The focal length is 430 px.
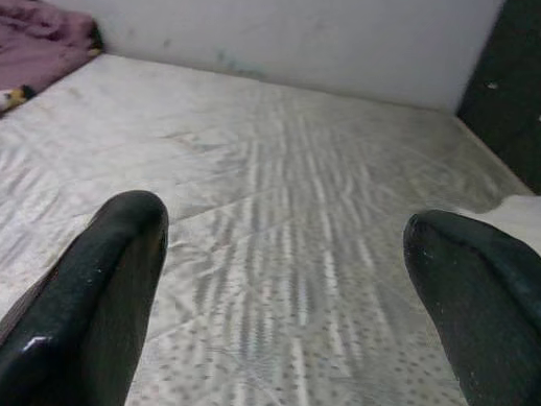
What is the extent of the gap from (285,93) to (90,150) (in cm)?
70.2

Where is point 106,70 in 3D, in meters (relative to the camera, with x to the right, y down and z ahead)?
(-0.495, -0.399, 1.251)

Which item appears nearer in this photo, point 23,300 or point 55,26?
point 23,300

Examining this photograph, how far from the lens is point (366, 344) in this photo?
22.80 inches

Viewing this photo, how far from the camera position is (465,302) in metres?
0.08

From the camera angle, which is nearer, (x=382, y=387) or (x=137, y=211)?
(x=137, y=211)

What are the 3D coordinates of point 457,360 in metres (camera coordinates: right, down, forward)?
(0.036, 0.031, 0.084)

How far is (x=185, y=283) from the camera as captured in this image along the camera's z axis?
60.9 cm

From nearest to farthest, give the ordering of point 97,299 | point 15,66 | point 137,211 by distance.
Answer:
point 97,299 → point 137,211 → point 15,66

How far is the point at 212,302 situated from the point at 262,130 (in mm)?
605

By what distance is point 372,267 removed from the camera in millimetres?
719

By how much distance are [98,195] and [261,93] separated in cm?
72.9

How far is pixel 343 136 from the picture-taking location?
46.03 inches

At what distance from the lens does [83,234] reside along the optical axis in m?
0.08

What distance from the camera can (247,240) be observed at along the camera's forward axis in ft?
2.35

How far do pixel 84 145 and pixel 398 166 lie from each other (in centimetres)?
74.1

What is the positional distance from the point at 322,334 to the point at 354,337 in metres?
0.05

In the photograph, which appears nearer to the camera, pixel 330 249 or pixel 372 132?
pixel 330 249

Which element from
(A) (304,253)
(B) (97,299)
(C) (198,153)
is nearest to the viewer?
(B) (97,299)

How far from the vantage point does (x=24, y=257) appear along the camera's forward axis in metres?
0.60

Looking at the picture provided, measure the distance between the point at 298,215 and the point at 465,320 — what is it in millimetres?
726

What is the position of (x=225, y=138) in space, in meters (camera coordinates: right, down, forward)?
(-0.111, -0.157, 1.021)

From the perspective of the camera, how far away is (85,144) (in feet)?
2.90
